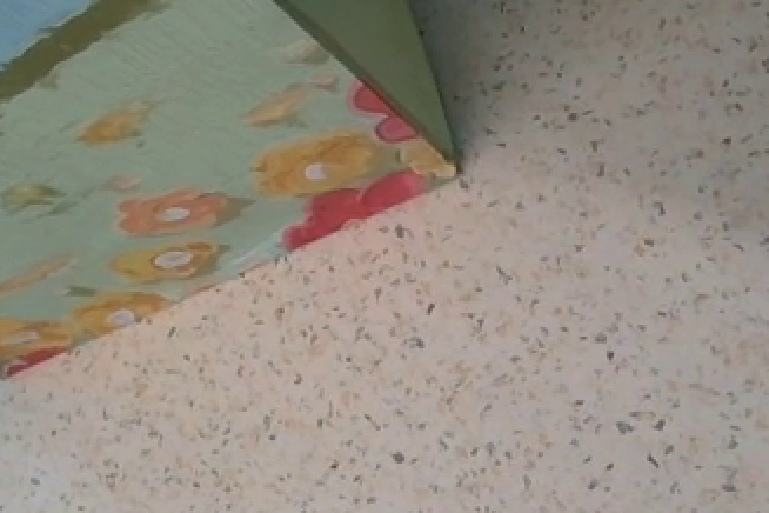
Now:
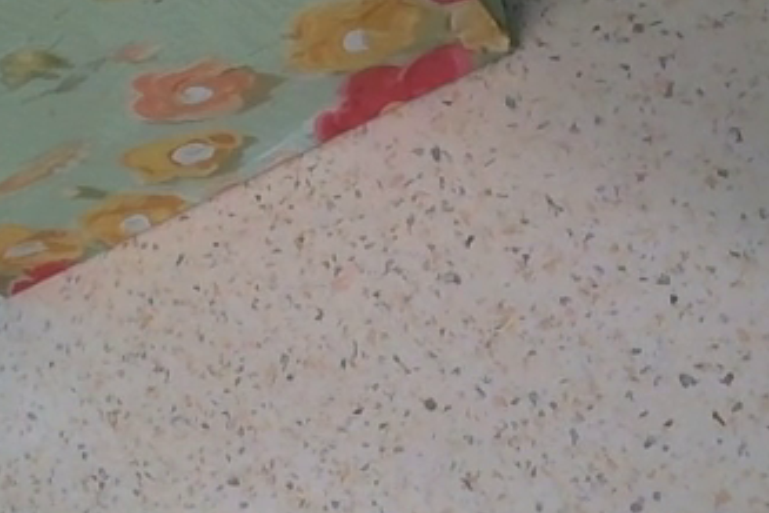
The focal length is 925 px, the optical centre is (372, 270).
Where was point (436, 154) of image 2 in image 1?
[399, 231]
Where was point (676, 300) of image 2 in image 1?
[612, 355]
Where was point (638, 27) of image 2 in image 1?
[572, 116]
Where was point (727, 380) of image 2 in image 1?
[659, 425]
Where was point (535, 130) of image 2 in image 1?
[485, 208]
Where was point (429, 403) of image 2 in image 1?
[397, 456]
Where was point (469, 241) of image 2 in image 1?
[430, 308]
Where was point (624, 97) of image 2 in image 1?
[562, 178]
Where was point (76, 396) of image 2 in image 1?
[76, 461]
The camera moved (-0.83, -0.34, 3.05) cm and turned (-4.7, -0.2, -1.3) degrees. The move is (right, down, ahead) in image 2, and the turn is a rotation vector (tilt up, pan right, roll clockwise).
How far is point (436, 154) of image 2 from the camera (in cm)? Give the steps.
In image 1: (399, 231)
Lens distortion: small
Without the rotation = (399, 231) rotated by (4.7, 0.2, 1.3) degrees = (404, 155)
Shift in x = 404 − 436 = -32 px
Pixels from centre = 404 − 372 = 32 px
Depth = (focal length × move right − pixels from centre × move ahead) ÷ shift = (925 × (-0.83) − 32 × 3.05) ÷ (-32) = (-767.75 − 97.6) ÷ (-32) = -865.35 ÷ (-32) = 27.0 cm
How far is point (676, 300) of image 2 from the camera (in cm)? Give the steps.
In image 1: (612, 355)
Lens distortion: small
Without the rotation = (612, 355) rotated by (4.7, 0.2, 1.3) degrees = (613, 284)
Shift in x = 613 − 676 = -63 px
Pixels from centre = 613 − 372 = 241 px
Depth = (focal length × move right − pixels from centre × move ahead) ÷ shift = (925 × (-0.83) − 241 × 3.05) ÷ (-63) = (-767.75 − 735.05) ÷ (-63) = -1502.8 ÷ (-63) = 23.9 cm
